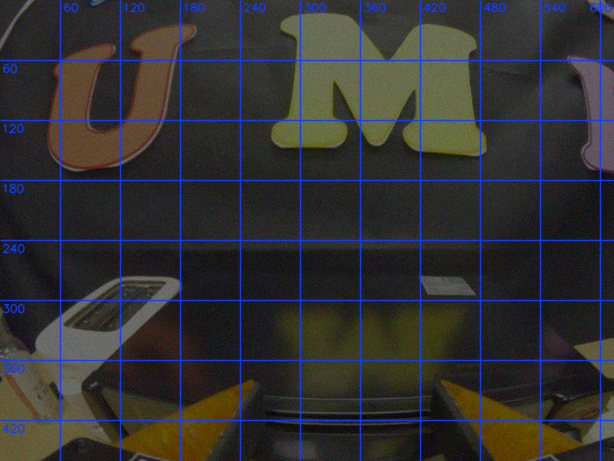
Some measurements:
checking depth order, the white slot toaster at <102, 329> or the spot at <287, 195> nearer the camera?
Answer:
white slot toaster at <102, 329>
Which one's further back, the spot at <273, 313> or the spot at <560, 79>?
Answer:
spot at <560, 79>
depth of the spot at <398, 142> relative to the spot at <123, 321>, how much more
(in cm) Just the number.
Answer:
20.0
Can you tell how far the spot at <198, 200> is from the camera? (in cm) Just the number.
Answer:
50.9
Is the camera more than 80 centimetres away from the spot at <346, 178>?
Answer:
no
